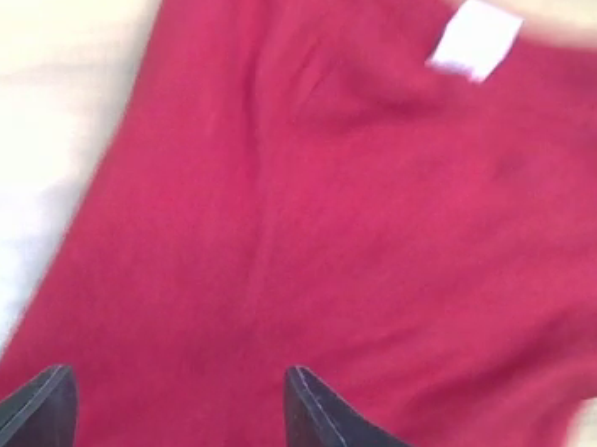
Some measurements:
The white neck label near (481, 33) has a width of 3 cm.
The red cloth near (372, 219) lies at roughly 27 cm from the camera.
Straight-line distance, the white neck label near (481, 33) to the red cloth near (372, 219): 10 cm.
